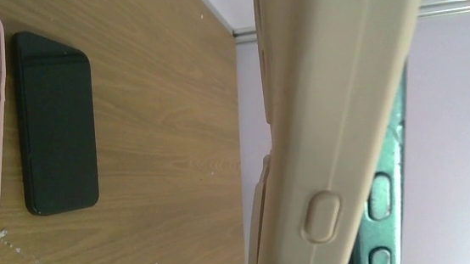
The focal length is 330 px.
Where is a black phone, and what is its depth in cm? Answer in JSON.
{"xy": [53, 85], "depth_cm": 27.9}
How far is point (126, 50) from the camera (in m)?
0.387
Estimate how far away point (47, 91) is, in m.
0.273
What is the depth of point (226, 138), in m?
0.688
